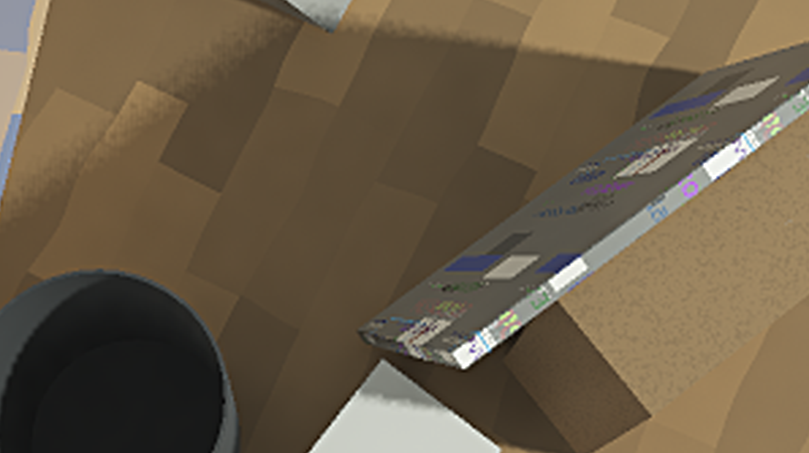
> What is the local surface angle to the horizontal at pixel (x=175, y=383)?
0 degrees
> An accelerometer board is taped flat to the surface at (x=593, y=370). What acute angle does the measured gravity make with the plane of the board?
0 degrees
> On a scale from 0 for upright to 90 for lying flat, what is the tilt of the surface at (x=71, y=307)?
1 degree
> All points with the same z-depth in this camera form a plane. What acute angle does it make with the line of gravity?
73 degrees
